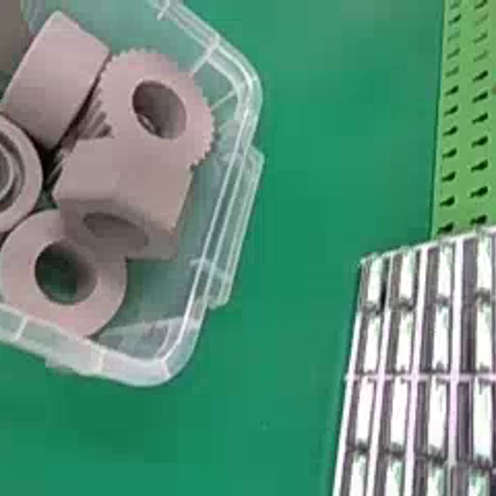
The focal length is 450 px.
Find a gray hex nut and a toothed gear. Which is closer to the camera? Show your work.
Gray hex nut: at (120, 193), depth ~ 27.7 cm
Toothed gear: at (147, 104), depth ~ 39.0 cm
Compare the depths: 27.7 < 39.0
Closer: gray hex nut
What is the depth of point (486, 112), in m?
0.736
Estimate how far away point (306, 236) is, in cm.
57.2
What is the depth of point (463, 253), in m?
0.489
